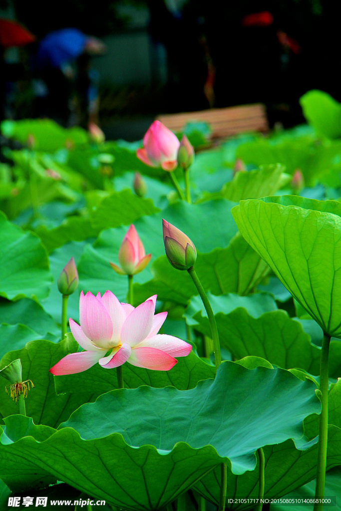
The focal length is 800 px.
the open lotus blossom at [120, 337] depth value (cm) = 128
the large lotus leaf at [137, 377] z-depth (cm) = 140
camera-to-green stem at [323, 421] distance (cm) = 121
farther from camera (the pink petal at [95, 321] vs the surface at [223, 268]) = surface at [223, 268]
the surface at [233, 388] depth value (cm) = 128
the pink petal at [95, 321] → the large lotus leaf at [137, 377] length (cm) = 19
